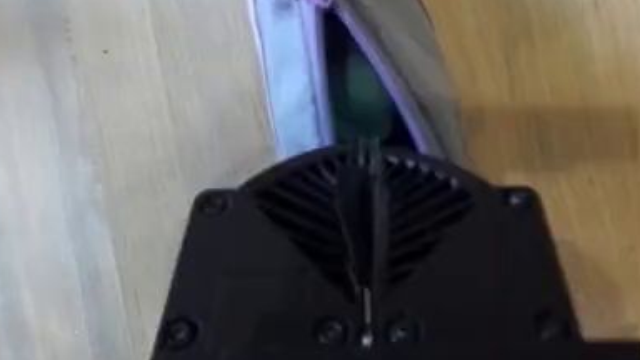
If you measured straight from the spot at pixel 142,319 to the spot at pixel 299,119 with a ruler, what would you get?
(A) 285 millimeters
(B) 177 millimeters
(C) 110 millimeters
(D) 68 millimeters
B
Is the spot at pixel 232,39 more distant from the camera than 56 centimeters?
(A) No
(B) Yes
A
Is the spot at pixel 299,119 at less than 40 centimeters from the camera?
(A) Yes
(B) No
A
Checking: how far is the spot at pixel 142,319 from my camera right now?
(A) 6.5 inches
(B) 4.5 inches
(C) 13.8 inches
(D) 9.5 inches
C
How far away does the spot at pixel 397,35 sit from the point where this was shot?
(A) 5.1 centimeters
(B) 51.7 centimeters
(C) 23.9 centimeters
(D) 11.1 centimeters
C
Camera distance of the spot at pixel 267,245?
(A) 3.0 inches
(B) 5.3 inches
B
